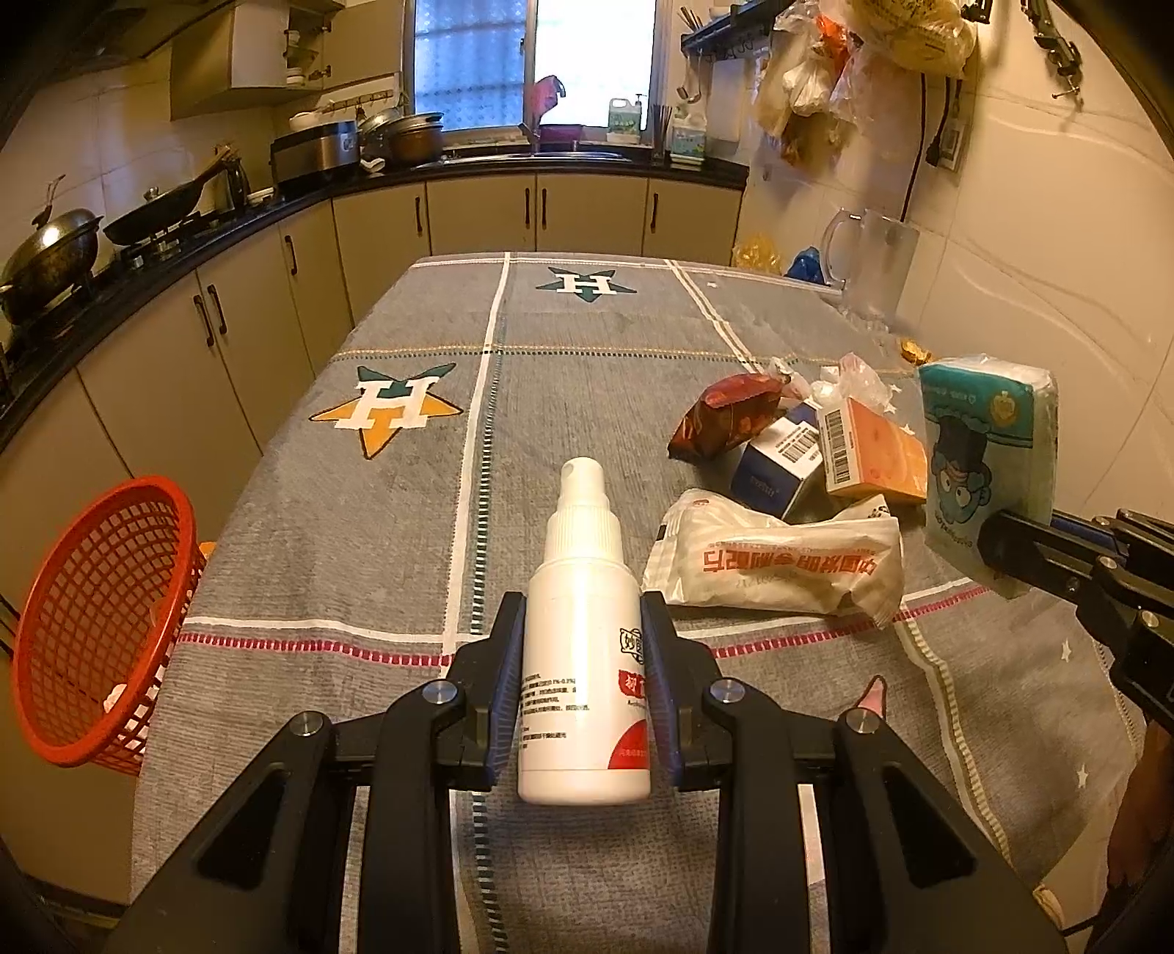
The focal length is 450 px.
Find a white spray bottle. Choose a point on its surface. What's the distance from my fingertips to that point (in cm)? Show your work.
Where the fingertips would meet: pixel (583, 605), depth: about 13.1 cm
White spray bottle: pixel (584, 588), depth: about 10.6 cm
Forward = object depth - fingertip depth = 10.6 - 13.1 = -2.5 cm
Right of the fingertips: about 0.0 cm
Down from the fingertips: about -1.1 cm
Distance = sqrt(forward^2 + right^2 + down^2) = sqrt((-2.5)^2 + 0.0^2 + (-1.1)^2) = 2.7 cm
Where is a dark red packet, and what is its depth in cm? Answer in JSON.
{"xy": [727, 415], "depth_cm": 20.3}
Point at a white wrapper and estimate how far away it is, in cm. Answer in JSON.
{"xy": [778, 558], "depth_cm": 17.4}
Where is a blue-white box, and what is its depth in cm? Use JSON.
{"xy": [782, 463], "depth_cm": 20.6}
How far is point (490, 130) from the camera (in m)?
1.52
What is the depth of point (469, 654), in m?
0.09
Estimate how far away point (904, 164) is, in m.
0.52
